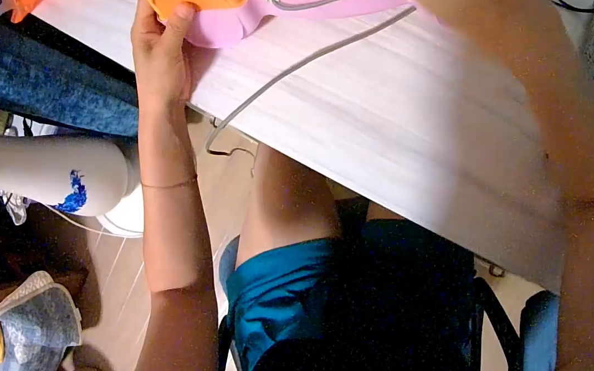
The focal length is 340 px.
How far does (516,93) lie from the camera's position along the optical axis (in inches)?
10.45

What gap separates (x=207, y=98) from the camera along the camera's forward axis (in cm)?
32.0

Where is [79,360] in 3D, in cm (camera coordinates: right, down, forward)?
(-99.6, 86.2, 120.1)

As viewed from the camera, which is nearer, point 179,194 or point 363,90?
point 363,90

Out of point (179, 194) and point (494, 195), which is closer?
point (494, 195)

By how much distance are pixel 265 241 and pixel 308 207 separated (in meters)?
0.095

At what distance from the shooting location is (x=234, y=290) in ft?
1.913

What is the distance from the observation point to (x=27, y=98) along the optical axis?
50.9 cm

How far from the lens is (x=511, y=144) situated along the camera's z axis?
10.69 inches

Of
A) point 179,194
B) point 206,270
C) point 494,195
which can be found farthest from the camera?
point 206,270

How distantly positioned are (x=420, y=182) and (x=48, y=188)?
119.1 centimetres

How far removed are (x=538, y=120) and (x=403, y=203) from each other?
0.158 meters

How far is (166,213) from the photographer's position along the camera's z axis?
1.077 ft

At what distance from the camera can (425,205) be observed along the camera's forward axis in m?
0.292

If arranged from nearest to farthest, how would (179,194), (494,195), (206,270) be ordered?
(494,195), (179,194), (206,270)

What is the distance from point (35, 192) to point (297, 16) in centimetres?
113.9

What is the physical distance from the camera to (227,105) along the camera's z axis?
318 mm

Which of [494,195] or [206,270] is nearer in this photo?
[494,195]

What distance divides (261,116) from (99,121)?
26.12 inches

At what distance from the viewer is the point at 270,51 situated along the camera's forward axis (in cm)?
31.5

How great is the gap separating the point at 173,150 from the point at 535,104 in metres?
0.355

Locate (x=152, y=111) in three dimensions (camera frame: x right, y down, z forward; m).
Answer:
(-0.133, -0.065, 0.286)

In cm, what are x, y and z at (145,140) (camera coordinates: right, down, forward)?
(-14.5, -4.0, 30.1)
